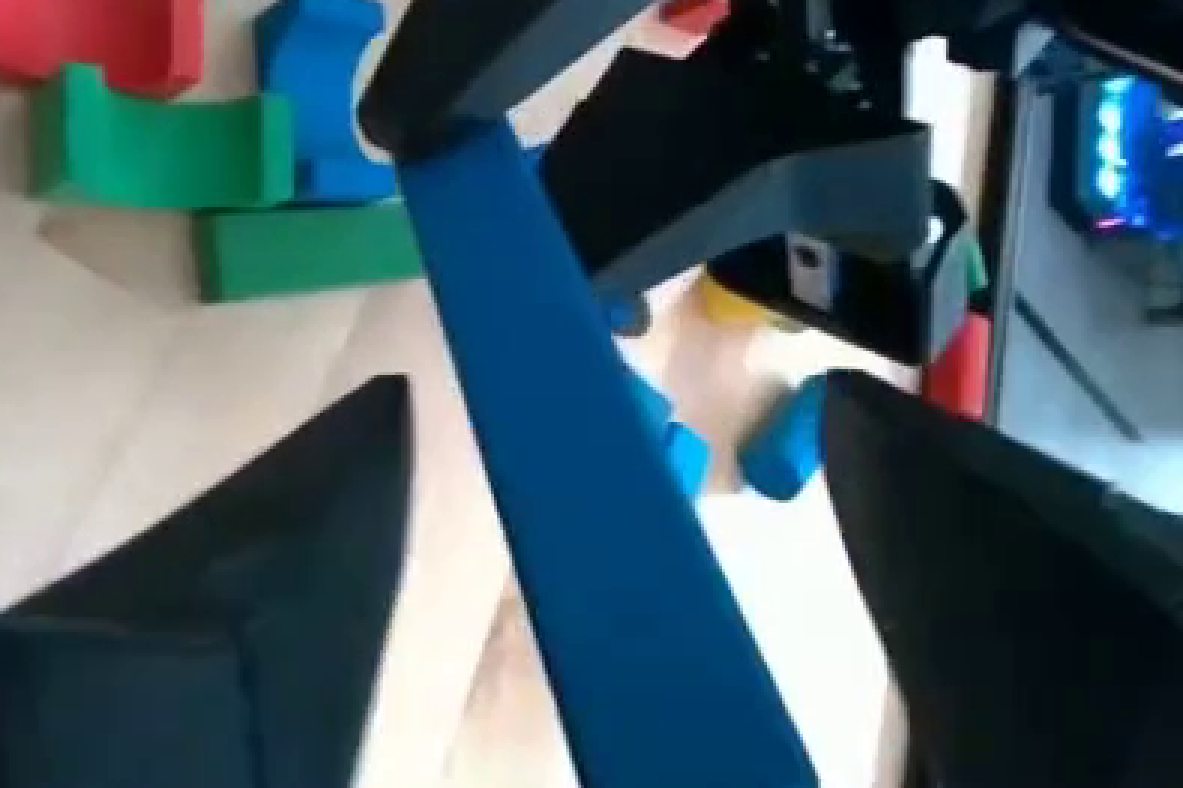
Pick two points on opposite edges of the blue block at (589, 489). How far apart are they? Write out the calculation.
Real size ≈ 1.4 cm
Opposite edges: (505, 529), (663, 456)
Size in pixels = sqrt((663 - 505)^2 + (529 - 456)^2) = 174 px
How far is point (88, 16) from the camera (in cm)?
25.1
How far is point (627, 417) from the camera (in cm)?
8.3
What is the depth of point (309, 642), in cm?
7.3
